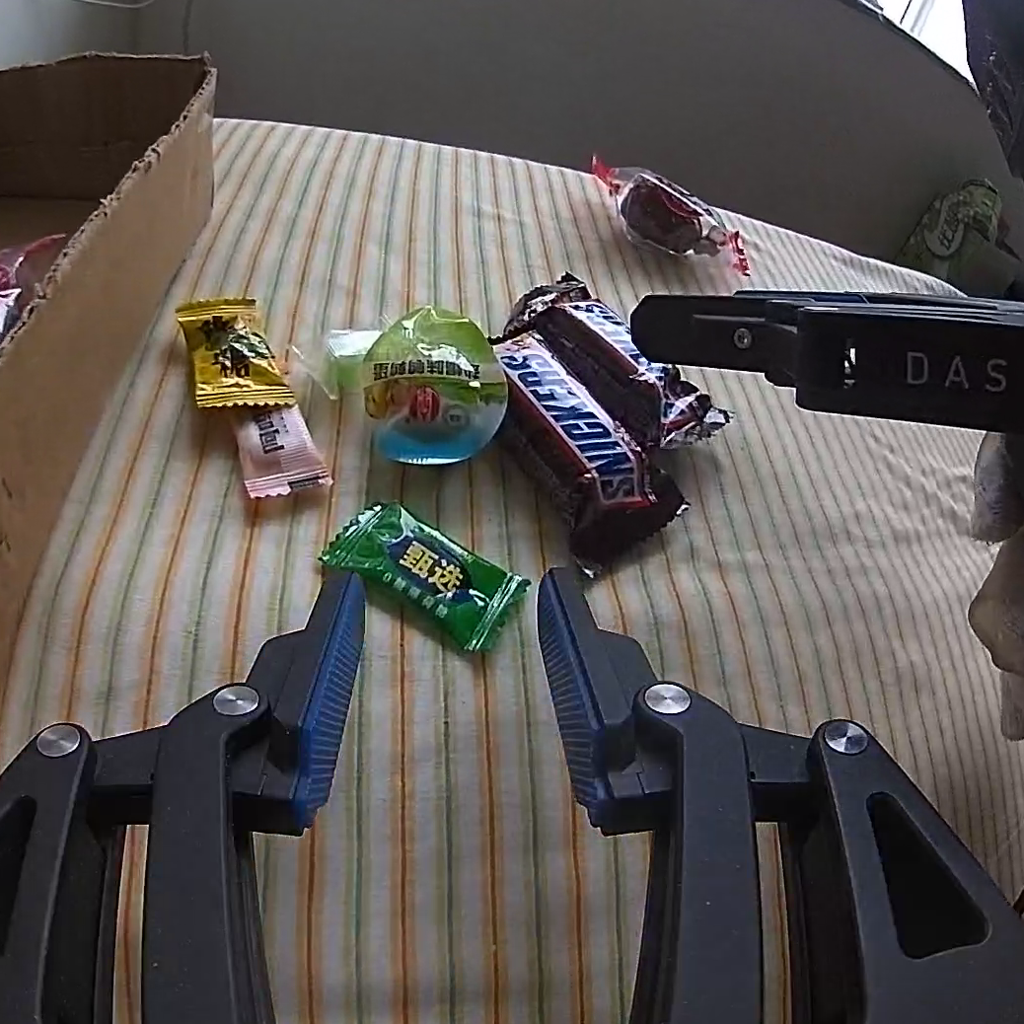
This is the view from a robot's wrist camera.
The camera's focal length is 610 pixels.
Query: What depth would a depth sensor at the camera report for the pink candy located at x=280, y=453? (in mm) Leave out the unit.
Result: 155
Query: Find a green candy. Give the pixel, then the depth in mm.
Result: x=422, y=573, 141 mm
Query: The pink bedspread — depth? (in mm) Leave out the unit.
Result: Can't see any pink bedspread.
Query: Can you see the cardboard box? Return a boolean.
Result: True
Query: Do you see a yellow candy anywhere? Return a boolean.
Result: True
